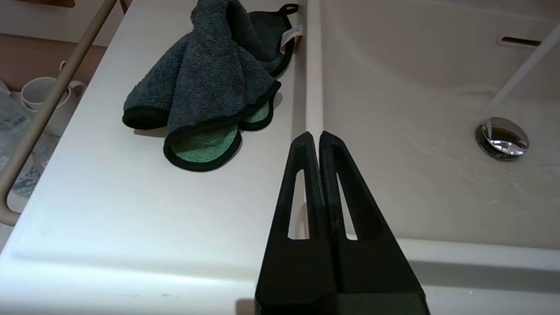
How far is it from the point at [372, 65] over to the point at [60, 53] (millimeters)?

Approximately 653 mm

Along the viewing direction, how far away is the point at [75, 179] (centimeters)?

Approximately 29.6 cm

